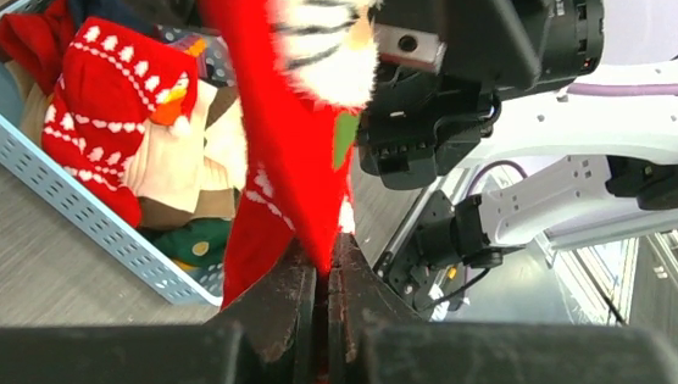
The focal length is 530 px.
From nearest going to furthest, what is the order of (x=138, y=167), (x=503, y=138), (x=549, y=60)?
(x=549, y=60) < (x=503, y=138) < (x=138, y=167)

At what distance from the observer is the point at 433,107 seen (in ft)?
0.921

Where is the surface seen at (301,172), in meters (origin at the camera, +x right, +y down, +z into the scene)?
(-0.007, -0.004, 0.102)

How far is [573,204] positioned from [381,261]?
0.264 meters

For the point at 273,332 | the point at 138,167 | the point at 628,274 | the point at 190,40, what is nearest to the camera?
the point at 273,332

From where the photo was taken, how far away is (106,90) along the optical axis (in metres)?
0.403

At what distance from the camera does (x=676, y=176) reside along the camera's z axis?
1.288 feet

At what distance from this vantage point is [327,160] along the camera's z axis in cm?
10.7

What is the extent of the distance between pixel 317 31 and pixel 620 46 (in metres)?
0.798

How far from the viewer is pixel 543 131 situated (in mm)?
317

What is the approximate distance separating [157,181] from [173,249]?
60 mm

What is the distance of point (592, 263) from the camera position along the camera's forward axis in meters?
1.106

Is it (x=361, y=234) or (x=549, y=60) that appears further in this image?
(x=361, y=234)

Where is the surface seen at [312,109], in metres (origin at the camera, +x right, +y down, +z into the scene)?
(-0.005, -0.016, 0.100)

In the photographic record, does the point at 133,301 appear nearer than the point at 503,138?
No

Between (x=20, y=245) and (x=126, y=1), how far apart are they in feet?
1.124

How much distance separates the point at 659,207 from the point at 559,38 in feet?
0.904

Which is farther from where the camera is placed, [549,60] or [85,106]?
[85,106]

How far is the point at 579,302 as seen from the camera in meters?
1.024

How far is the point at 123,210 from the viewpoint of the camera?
408 millimetres

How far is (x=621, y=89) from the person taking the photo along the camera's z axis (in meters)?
0.328

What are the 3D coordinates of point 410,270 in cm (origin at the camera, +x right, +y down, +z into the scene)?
(9.5, 10.3, 70.7)

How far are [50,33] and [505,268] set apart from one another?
2.410ft
